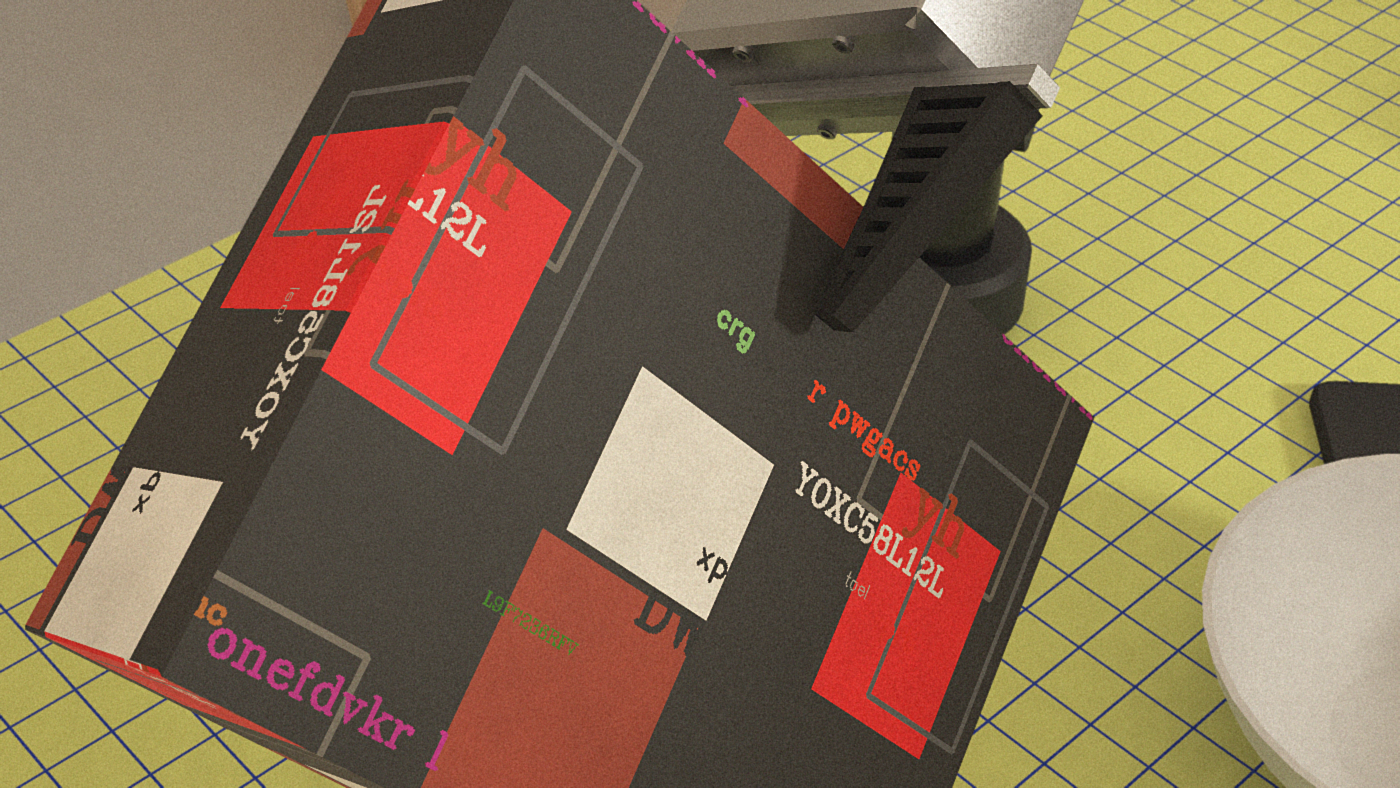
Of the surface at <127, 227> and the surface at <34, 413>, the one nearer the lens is the surface at <34, 413>.
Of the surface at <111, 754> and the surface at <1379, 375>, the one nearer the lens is the surface at <111, 754>.
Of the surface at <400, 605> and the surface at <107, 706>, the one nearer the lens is the surface at <400, 605>.
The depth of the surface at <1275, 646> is 66 centimeters.
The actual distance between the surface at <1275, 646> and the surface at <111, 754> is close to 39 centimeters.
